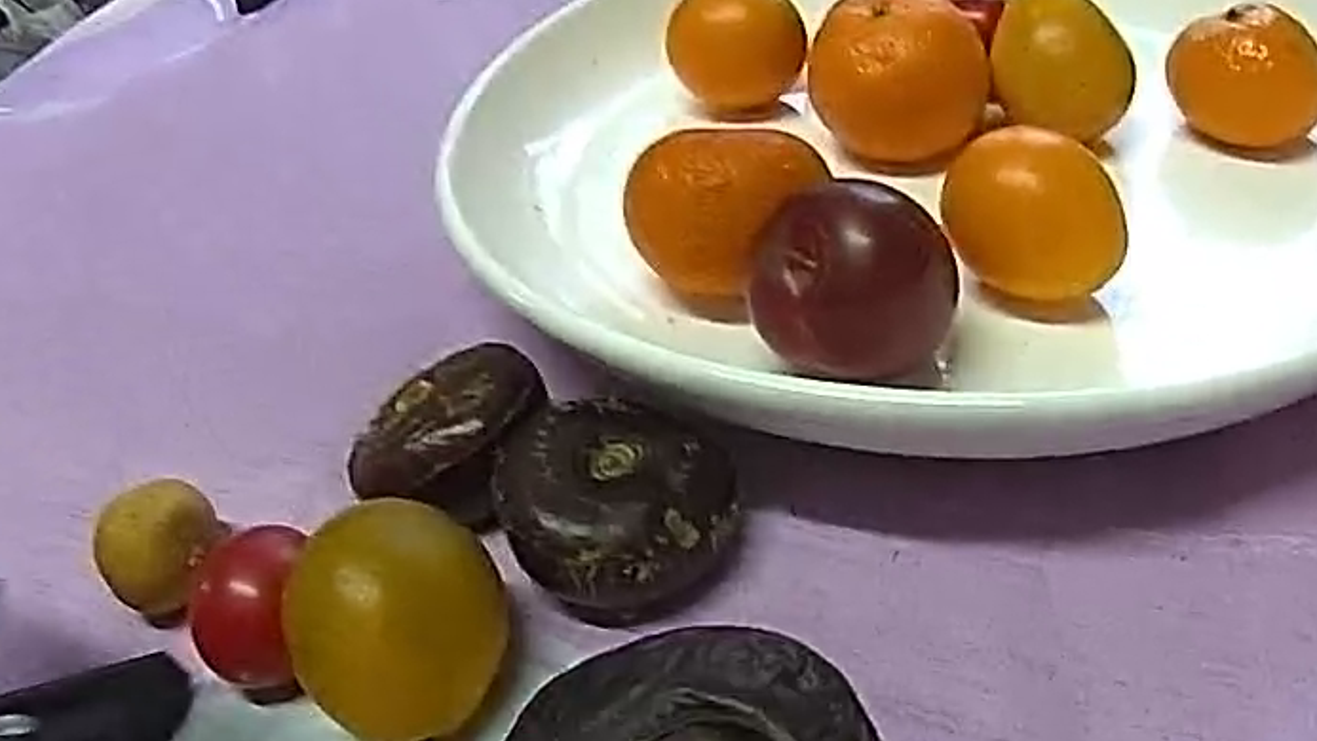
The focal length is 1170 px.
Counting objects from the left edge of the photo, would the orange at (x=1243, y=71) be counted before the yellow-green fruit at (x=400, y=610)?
no
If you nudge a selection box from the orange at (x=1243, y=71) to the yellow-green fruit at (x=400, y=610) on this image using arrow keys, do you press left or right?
left
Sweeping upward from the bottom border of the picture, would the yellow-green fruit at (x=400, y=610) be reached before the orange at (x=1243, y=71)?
yes
